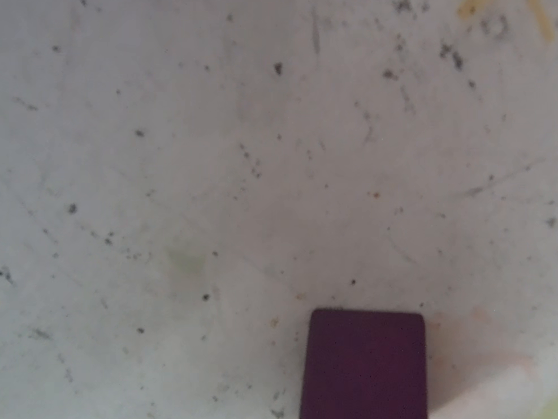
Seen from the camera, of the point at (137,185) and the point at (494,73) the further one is the point at (137,185).
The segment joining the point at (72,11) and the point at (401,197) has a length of 7.8 cm.
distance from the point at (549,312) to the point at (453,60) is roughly 6.2 cm
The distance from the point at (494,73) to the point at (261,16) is 5.0 cm.
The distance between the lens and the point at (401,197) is 8.6 cm.
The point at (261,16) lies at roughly 8.6 cm from the camera.
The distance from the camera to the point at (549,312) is 8.2 cm.
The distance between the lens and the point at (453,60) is 7.8 cm.
